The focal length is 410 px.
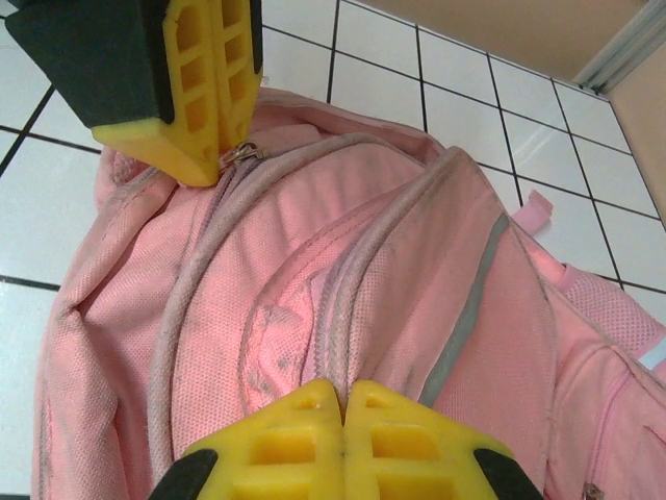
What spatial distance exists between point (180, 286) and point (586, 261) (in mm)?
390

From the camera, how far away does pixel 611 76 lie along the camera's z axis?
1.981 ft

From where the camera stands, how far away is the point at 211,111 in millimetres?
132

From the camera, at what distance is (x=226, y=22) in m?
0.130

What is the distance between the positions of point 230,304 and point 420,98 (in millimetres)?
374

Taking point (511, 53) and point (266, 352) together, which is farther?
point (511, 53)

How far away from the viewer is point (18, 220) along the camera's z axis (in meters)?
0.237

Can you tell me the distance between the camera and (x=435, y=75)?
17.84 inches

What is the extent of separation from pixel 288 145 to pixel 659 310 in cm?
39.5

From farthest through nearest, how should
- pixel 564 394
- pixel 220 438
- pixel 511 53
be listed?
1. pixel 511 53
2. pixel 564 394
3. pixel 220 438

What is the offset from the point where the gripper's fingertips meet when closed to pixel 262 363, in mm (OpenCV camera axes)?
(-21, -5, 19)

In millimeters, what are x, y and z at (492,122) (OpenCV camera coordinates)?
(174, -144, 446)

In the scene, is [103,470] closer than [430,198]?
Yes

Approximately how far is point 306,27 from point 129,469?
0.421 m

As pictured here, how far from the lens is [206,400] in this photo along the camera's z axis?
0.106 metres

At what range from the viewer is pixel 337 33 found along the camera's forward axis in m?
0.431

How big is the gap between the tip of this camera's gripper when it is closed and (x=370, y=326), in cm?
1.9

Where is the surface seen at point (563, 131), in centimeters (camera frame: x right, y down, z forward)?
(27.4, -14.6, 48.5)

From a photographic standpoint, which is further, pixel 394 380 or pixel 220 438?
pixel 394 380

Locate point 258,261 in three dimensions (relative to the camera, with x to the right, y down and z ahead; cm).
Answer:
(-2.2, 0.2, 12.4)

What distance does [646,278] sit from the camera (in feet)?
1.318

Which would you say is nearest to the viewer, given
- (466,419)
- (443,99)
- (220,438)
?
(220,438)

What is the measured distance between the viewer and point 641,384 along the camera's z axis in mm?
248

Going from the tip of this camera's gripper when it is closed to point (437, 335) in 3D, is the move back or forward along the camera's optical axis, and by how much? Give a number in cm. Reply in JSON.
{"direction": "forward", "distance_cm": 4.3}

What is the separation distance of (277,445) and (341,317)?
34 millimetres

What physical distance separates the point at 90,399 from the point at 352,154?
0.401 feet

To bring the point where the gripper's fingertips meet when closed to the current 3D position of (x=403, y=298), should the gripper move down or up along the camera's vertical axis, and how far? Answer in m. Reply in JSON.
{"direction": "up", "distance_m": 0.021}
